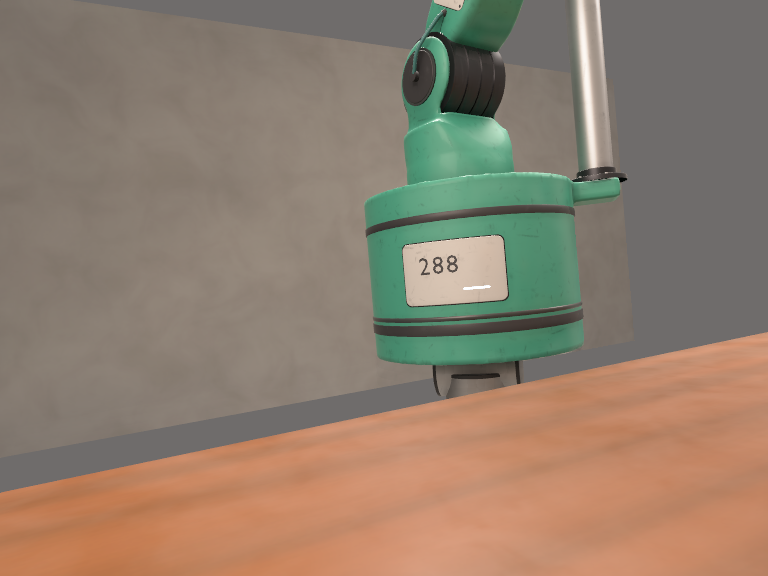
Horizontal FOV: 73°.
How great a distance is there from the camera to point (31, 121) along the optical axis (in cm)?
342.0

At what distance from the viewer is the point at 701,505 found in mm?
179

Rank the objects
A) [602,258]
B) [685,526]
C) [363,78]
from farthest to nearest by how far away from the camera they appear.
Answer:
[602,258], [363,78], [685,526]

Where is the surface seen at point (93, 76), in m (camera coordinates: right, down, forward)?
(-2.007, -1.461, 3.590)

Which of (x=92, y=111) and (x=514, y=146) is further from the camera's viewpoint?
(x=514, y=146)

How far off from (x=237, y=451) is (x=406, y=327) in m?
0.483

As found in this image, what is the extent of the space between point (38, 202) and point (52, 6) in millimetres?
1332

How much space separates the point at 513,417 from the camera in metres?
0.309

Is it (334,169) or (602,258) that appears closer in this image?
(334,169)

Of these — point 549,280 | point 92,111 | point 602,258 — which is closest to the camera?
point 549,280

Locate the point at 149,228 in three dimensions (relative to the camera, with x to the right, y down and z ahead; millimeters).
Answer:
(-1678, -426, 3717)

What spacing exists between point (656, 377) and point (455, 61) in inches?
21.99

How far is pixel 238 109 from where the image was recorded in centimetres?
402.6

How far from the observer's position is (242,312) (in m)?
3.990

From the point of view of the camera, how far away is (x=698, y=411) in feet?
0.949

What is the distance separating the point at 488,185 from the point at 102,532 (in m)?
0.613

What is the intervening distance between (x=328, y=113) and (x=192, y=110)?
1087mm

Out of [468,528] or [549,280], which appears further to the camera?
[549,280]

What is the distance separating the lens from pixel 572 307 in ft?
2.491

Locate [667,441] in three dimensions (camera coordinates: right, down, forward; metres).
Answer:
(0.134, 0.073, 0.246)

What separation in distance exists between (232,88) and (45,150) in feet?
4.487

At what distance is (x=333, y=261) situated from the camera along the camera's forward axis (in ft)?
14.230

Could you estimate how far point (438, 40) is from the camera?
0.779 meters
